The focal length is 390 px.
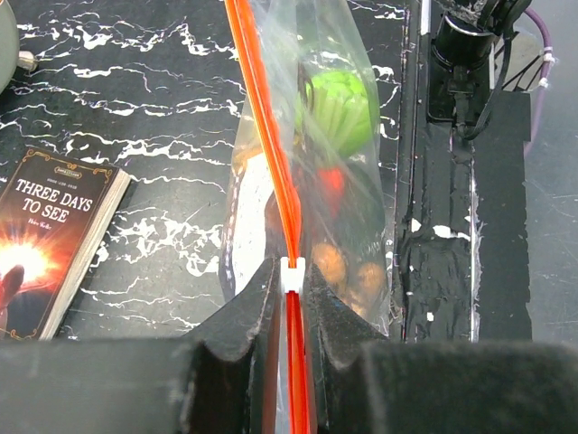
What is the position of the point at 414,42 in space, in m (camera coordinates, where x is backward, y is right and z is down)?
(-0.480, 0.155, -0.216)

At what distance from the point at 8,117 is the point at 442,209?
21.47 inches

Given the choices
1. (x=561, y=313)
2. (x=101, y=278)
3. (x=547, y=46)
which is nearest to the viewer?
(x=561, y=313)

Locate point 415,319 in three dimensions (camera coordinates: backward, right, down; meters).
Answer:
(-0.380, 0.125, 0.101)

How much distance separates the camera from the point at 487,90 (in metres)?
0.44

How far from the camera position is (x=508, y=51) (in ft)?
1.32

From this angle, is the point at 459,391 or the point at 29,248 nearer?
the point at 459,391

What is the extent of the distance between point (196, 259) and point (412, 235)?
0.23 metres

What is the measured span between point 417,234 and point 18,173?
1.524 feet

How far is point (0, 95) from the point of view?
518 mm

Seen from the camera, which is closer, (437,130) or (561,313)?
(561,313)

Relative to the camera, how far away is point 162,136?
0.47 m

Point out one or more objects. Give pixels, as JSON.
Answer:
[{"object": "zipper", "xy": [269, 135]}]

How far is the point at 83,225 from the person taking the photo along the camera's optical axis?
42.2 centimetres

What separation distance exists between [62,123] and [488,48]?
1.680 ft

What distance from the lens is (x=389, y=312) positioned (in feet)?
1.27

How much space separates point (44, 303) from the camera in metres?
0.40

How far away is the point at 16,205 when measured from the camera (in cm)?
45.1
